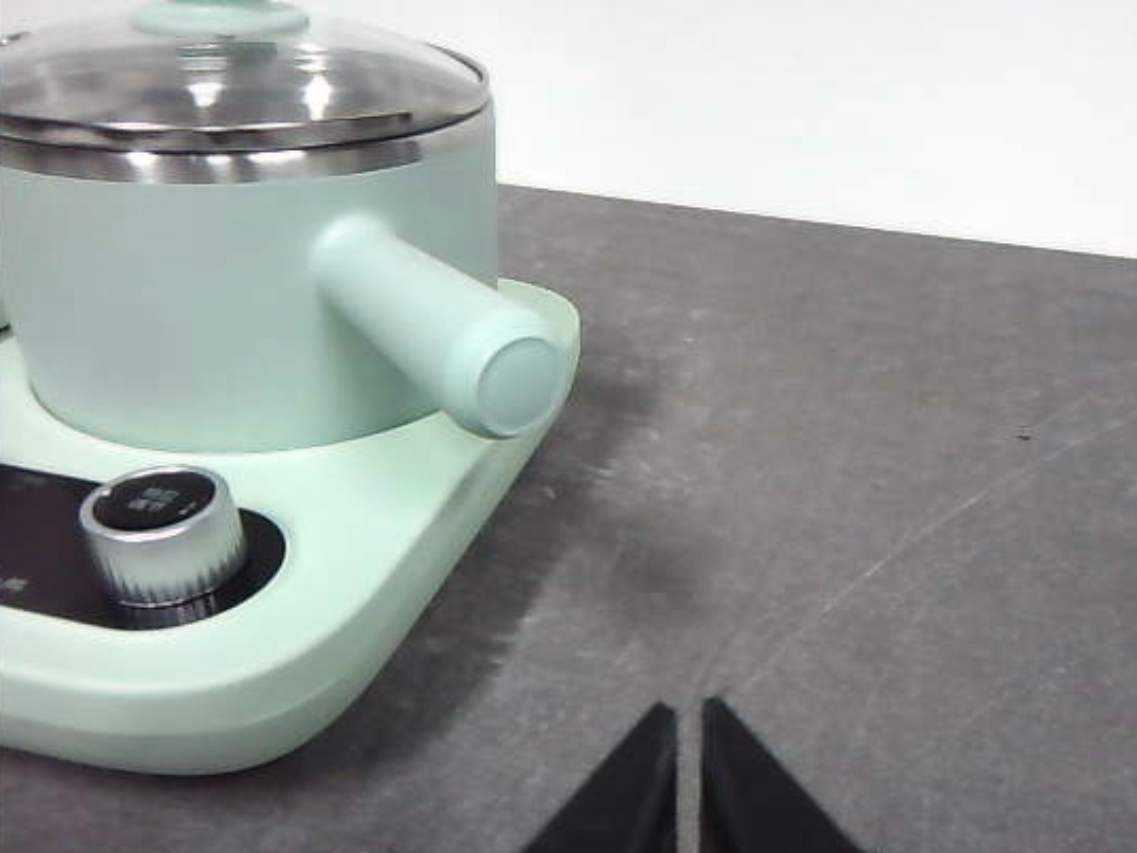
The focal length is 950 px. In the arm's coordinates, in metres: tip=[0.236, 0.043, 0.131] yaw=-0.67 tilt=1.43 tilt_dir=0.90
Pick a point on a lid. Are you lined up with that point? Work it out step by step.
Lid: at (185, 75)
Going straight down, the gripper lands: below the picture
Error right in the picture ≈ -0.136 m
Error up in the picture ≈ 0.187 m
Picture right, in the arm's axes = (cos(yaw), sin(yaw)) = (cos(-0.67), sin(-0.67)) = (0.784, -0.621)
Picture up, in the arm's axes = (-sin(yaw), cos(yaw)) = (0.621, 0.784)
Move = error right * picture right + error up * picture up = -0.136 * (0.784, -0.621) + 0.187 * (0.621, 0.784) = (0.010, 0.231) m
Goal = tip + move = (0.236, 0.043) + (0.010, 0.231) = (0.246, 0.274) m
Distance to move = sqrt(0.010^2 + 0.231^2) = 0.231 m
Lined up (within 0.02 m)? 0.231 >= 0.02, so no
